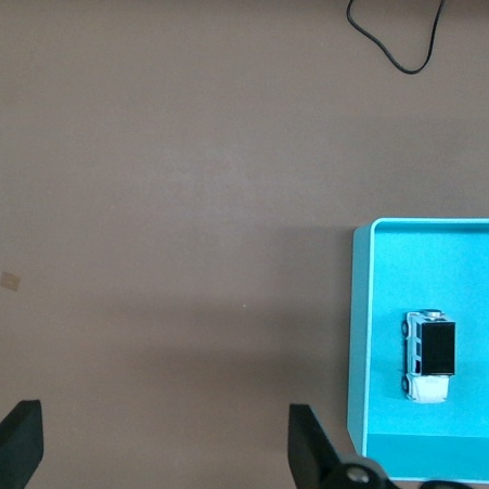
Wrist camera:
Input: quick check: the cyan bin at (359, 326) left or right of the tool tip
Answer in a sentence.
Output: The side of the gripper that the cyan bin at (359, 326) is on is the right.
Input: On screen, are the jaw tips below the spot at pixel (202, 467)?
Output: No.
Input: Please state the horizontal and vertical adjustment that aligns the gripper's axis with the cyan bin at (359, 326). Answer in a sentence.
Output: Move the gripper 22.4 centimeters to the right and 6.8 centimeters down.
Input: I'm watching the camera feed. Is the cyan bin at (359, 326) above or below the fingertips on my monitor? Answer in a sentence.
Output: The cyan bin at (359, 326) appears above the fingertips in the image.
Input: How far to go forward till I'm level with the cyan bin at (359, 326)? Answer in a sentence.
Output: Moving straight along its axis, the tool tip reaches the level of the cyan bin at (359, 326) after 36.9 centimeters.
